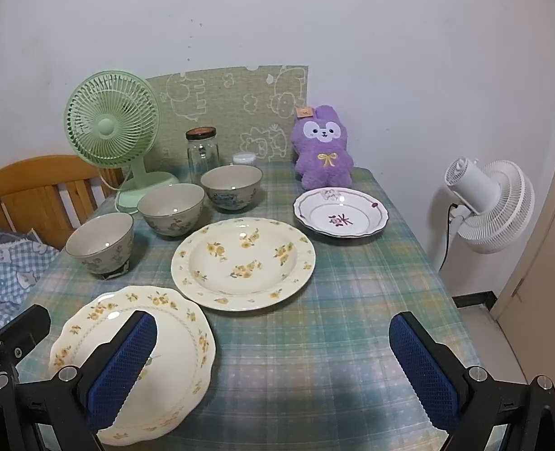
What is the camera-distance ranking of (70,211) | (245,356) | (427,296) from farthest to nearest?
(70,211)
(427,296)
(245,356)

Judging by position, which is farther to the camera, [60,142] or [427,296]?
[60,142]

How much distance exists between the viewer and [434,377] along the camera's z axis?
68 mm

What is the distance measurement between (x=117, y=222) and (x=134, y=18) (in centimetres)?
55.5

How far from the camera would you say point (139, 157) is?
1.770 ft

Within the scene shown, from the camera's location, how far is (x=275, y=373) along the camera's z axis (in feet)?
0.89

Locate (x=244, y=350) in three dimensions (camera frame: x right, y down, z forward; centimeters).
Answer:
(-3.8, 14.3, 29.6)

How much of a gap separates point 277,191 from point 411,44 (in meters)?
0.54

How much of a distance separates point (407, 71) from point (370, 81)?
11.4 cm

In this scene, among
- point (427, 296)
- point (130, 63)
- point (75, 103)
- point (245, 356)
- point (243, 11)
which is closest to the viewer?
point (245, 356)

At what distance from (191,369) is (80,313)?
17.5cm

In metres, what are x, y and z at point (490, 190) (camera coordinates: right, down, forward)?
(0.565, -0.097, 0.578)

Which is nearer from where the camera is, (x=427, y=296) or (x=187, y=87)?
(x=427, y=296)

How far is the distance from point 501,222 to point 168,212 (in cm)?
77.3

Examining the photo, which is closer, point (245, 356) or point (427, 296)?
point (245, 356)

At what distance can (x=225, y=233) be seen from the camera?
1.490ft

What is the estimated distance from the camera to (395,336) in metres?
0.10

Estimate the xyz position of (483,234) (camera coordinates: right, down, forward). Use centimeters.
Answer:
(54.3, 1.9, 58.7)

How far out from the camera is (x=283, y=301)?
1.179 ft

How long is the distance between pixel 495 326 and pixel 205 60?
1627 millimetres

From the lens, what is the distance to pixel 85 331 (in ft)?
0.91

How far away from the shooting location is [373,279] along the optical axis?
0.39 metres

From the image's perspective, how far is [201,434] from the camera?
0.21 meters
